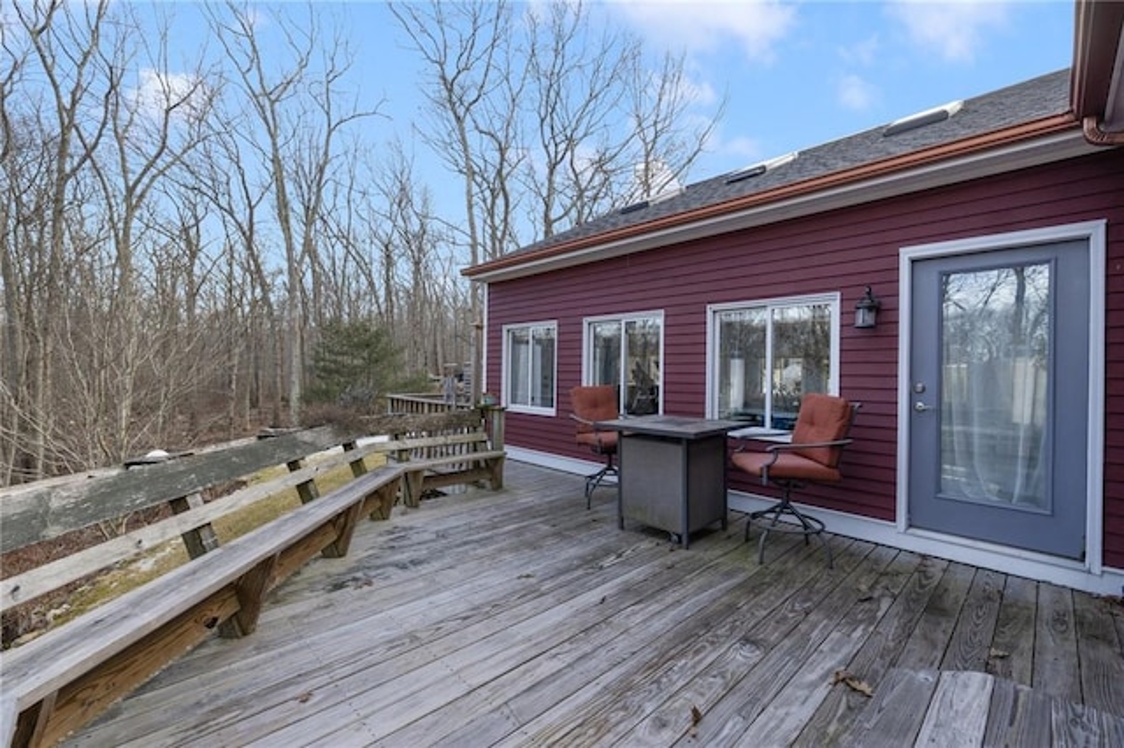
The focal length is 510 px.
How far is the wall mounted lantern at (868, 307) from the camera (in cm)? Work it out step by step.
Edge pixels: (870, 286), (861, 329)
Actual size ≈ 30.6 cm
Apparent size = √((870 − 861)² + (329 − 286)²) = 44 px
Depth = focal length × actual size ÷ apparent size = 510 × 30.6 ÷ 44 = 354.7 cm
